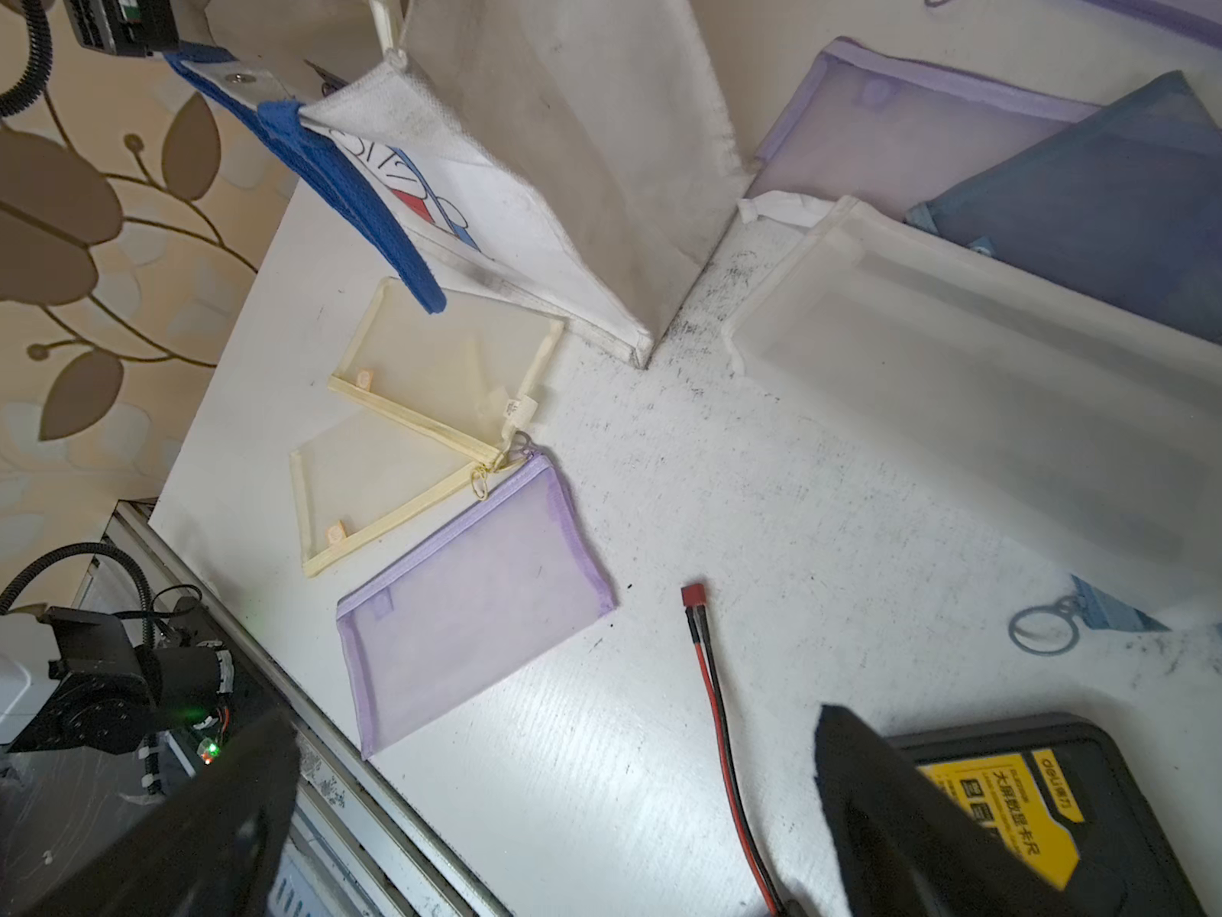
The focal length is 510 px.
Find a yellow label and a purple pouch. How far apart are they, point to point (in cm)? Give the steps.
Yellow label: at (994, 788), depth: about 21.7 cm
Purple pouch: at (499, 587), depth: about 37.2 cm
Offset across the image: about 22.6 cm
Depth offset = 37.2 - 21.7 = 15.5 cm
Total distance = sqrt(offset across the image^2 + depth offset^2) = sqrt(22.6^2 + 15.5^2) = 27.4 cm
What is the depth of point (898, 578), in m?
0.268
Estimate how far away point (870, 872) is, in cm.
8.2
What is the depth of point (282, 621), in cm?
47.9
